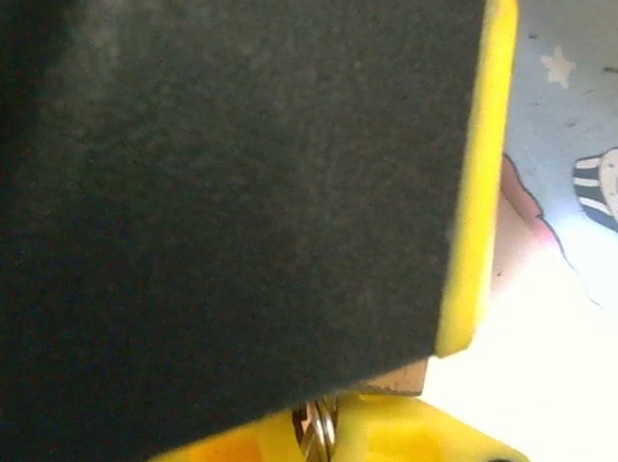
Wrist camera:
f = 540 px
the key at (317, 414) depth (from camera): 3 inches
